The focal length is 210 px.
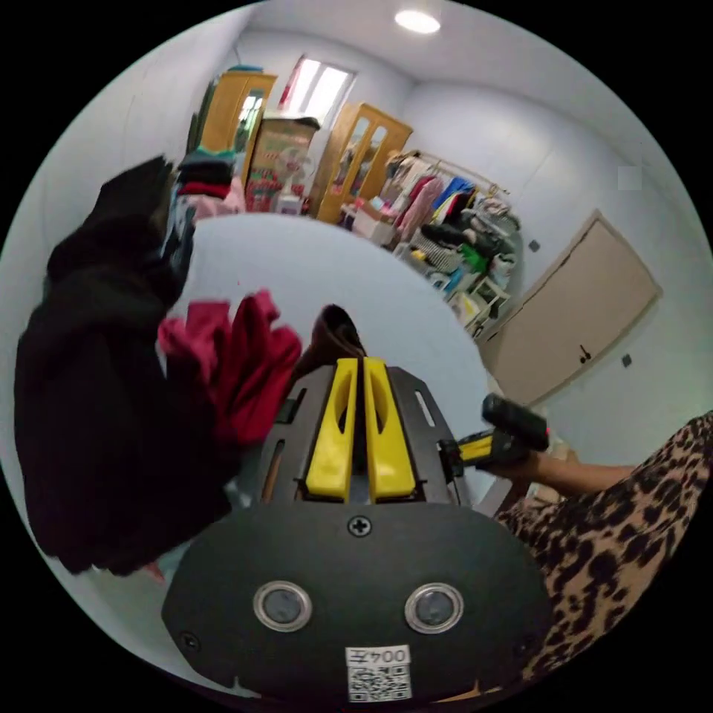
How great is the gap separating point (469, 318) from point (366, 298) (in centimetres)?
185.0

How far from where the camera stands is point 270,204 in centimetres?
225.7

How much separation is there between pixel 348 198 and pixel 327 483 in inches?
154.00

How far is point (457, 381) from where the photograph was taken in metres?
0.683

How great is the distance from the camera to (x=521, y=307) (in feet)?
6.835

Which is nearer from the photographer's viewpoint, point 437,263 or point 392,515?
point 392,515

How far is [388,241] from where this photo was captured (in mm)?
2672

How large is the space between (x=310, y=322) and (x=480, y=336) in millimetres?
2705

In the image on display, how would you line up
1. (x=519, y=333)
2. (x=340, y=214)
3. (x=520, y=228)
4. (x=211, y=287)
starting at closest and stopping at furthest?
(x=211, y=287)
(x=520, y=228)
(x=519, y=333)
(x=340, y=214)

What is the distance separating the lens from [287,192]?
2199 mm

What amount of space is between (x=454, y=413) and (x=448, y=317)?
0.497 meters

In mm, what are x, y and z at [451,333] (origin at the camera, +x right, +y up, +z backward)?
(391, 129, -842)

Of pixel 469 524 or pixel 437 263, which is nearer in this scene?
pixel 469 524

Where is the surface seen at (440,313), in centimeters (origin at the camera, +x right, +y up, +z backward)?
(37.1, 23.0, -90.3)

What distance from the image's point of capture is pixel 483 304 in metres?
2.060

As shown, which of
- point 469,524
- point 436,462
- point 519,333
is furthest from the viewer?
point 519,333

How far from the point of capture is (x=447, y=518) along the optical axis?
0.046 m

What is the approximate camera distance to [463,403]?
635 mm

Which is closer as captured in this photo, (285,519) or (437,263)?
(285,519)

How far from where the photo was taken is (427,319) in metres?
0.825

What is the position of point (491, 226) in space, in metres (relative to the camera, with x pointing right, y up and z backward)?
(1.369, 1.418, -1.649)

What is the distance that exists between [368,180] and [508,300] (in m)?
2.754

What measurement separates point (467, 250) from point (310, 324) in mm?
2068
